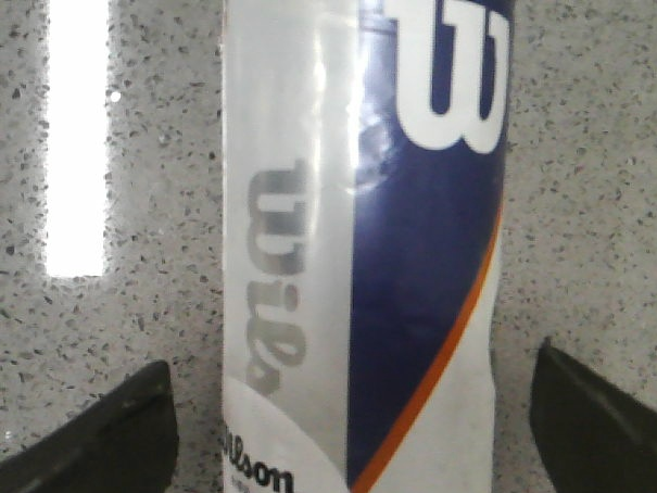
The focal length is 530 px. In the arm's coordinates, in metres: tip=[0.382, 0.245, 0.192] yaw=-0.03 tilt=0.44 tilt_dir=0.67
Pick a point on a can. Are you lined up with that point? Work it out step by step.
Can: pixel (358, 272)
Where the gripper would land: (357, 394)
Gap right in the picture ≈ -0.002 m
Gap up in the picture ≈ 0.028 m
Picture right, in the arm's axes = (cos(yaw), sin(yaw)) = (cos(-0.03), sin(-0.03)) = (1.000, -0.030)
Picture up, in the arm's axes = (-sin(yaw), cos(yaw)) = (0.030, 1.000)
Move = gap right × picture right + gap up × picture up = -0.002 × (1.000, -0.030) + 0.028 × (0.030, 1.000) = (-0.001, 0.028) m
Target = tip + move = (0.382, 0.245) + (-0.001, 0.028) = (0.381, 0.273) m
Length of the move = √((-0.001)² + 0.028²) = 0.028 m
Lined up (within 0.02 m)? 0.028 ≥ 0.02, so no
